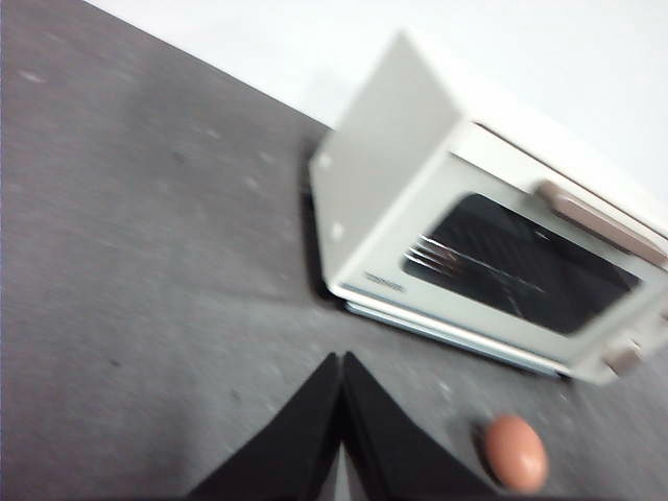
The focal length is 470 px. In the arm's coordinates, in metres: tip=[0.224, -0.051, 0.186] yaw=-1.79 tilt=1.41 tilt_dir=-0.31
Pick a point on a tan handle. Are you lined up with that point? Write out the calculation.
Tan handle: pixel (567, 206)
Spot straight below the gripper: below the picture
Error right in the picture ~ 0.156 m
Error up in the picture ~ 0.202 m
Picture right, in the arm's axes = (cos(yaw), sin(yaw)) = (cos(-1.79), sin(-1.79)) = (-0.217, -0.976)
Picture up, in the arm's axes = (-sin(yaw), cos(yaw)) = (0.976, -0.217)
Move = error right * picture right + error up * picture up = 0.156 * (-0.217, -0.976) + 0.202 * (0.976, -0.217) = (0.163, -0.196) m
Goal = tip + move = (0.224, -0.051) + (0.163, -0.196) = (0.387, -0.247) m
Length of the move = sqrt(0.163**2 + (-0.196)**2) = 0.255 m
Lined up (within 0.02 m)? 0.255 >= 0.02, so no
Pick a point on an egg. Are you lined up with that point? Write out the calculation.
Egg: pixel (516, 454)
Spot straight below the gripper: below the picture
Error right in the picture ~ 0.229 m
Error up in the picture ~ 0.143 m
Picture right, in the arm's axes = (cos(yaw), sin(yaw)) = (cos(-1.79), sin(-1.79)) = (-0.217, -0.976)
Picture up, in the arm's axes = (-sin(yaw), cos(yaw)) = (0.976, -0.217)
Move = error right * picture right + error up * picture up = 0.229 * (-0.217, -0.976) + 0.143 * (0.976, -0.217) = (0.090, -0.255) m
Goal = tip + move = (0.224, -0.051) + (0.090, -0.255) = (0.314, -0.306) m
Length of the move = sqrt(0.090**2 + (-0.255)**2) = 0.270 m
Lined up (within 0.02 m)? 0.270 >= 0.02, so no
